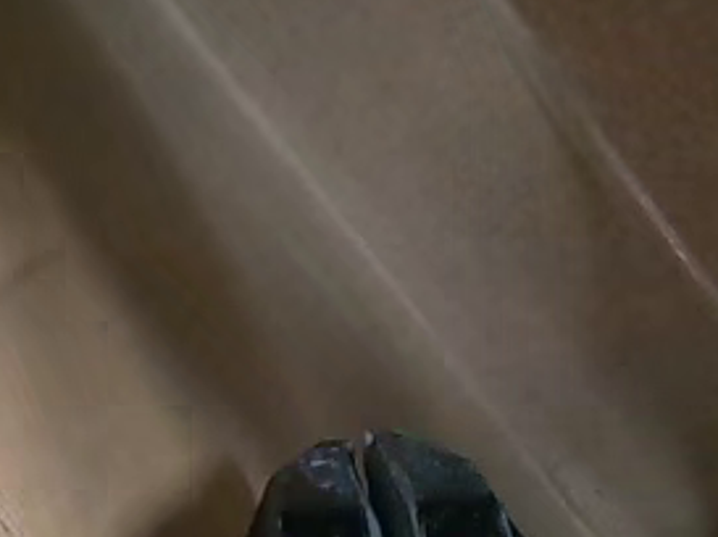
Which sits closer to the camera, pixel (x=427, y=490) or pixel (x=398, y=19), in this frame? pixel (x=427, y=490)
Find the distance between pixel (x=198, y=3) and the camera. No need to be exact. 165 mm
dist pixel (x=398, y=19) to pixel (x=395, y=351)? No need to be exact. 52 mm
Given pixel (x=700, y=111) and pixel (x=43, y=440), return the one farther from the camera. pixel (x=700, y=111)
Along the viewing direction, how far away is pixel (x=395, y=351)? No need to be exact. 166 mm
